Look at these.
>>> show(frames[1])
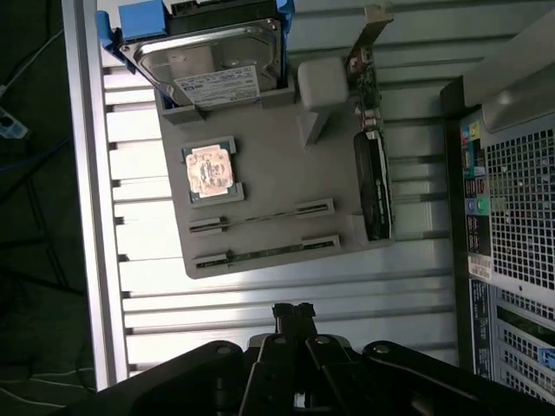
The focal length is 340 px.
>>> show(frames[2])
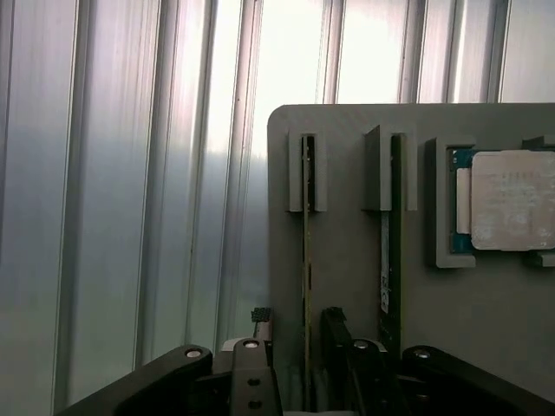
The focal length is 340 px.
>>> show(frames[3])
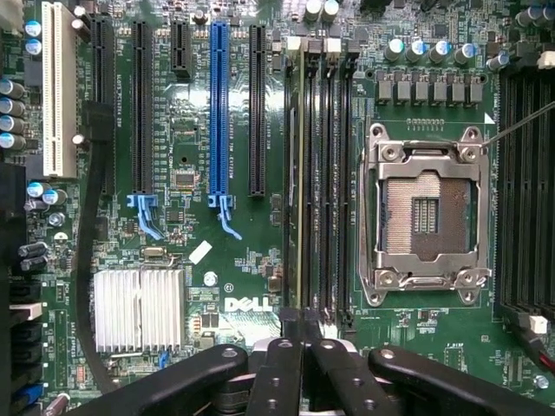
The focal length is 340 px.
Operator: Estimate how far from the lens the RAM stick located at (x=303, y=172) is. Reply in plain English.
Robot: It's roughly 7.4 inches from the lens.
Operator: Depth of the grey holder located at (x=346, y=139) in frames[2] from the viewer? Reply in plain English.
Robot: Looks like 6.2 inches.
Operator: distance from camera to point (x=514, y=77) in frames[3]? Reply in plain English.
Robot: Its depth is about 7.5 inches.
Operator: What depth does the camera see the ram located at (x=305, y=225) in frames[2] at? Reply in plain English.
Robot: About 5.4 inches from the camera.
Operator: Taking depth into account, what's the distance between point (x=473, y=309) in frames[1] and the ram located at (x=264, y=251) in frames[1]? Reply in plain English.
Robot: Somewhere around 8.6 inches.
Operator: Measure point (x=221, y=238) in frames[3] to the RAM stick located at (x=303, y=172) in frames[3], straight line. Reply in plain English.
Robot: Roughly 2.3 inches.
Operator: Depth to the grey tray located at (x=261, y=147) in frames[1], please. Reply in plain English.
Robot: Roughly 13.7 inches from the viewpoint.
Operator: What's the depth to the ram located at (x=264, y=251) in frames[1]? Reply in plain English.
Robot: Somewhere near 13.7 inches.
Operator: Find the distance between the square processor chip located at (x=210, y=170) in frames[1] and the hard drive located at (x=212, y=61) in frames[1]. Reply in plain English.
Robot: I'd say 4.8 inches.
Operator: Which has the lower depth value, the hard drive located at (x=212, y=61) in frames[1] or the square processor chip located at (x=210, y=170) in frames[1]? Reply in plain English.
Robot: It looks like the hard drive is nearer.
